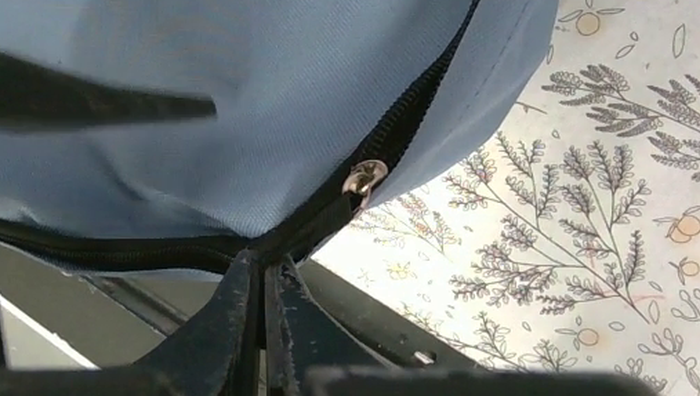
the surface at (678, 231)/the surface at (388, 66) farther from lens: the surface at (678, 231)
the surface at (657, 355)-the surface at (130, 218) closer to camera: the surface at (130, 218)
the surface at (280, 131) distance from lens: 200mm
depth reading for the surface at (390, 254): 321mm
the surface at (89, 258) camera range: 196mm
